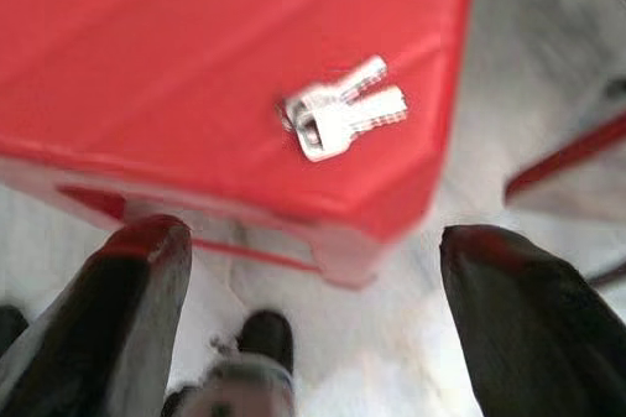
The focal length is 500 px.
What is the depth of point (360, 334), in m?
0.652
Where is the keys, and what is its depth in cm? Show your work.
Pixel: (343, 113)
Edge pixels: (297, 134), (395, 86)
Size in the image = sqrt((395 - 297)^2 + (134 - 86)^2) = 109 px
Real size: about 5.3 cm
Depth = focal length * real size / size in the image = 500 * 5.3 / 109 = 24.3 cm
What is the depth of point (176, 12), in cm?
24.5
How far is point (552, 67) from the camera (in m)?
0.685
